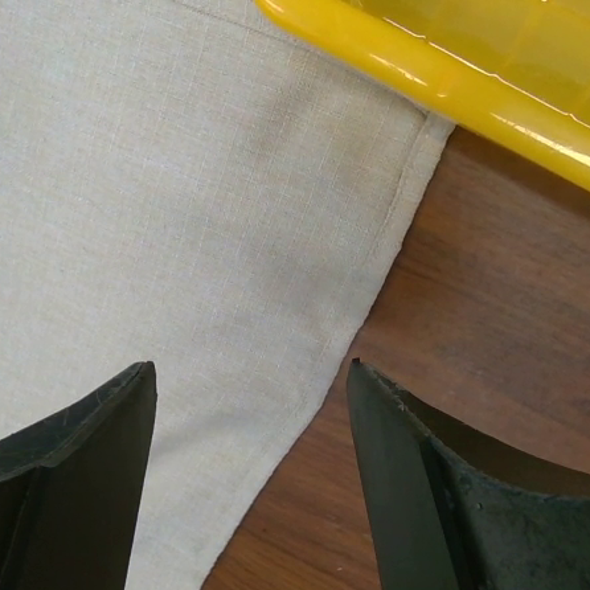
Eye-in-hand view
**Question:** am I lined up on the cloth seen at 84,181 to within 30 millimetres
True or false?
**Answer:** false

**Question:** What's the distance from the claw tips to the yellow tray seen at 554,70, in mm? Just the number.
**Answer:** 140

**Question:** How far must I push the gripper forward so the fingertips line up with the cloth seen at 84,181, in mm? Just the number.
**Answer:** 108

